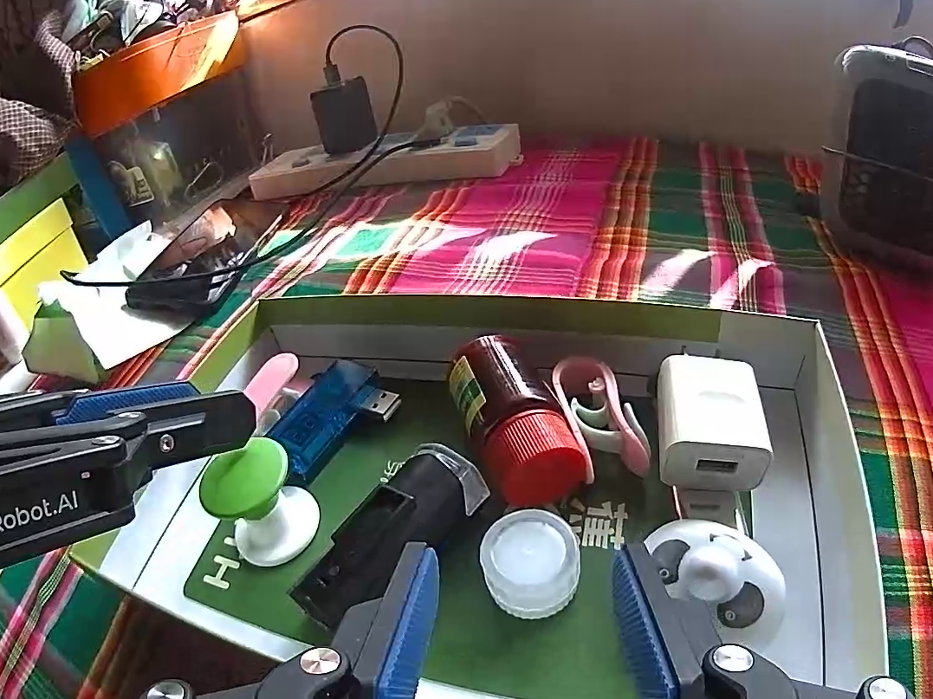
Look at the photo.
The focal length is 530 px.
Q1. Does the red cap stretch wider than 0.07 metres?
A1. No.

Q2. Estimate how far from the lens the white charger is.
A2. About 0.147 metres.

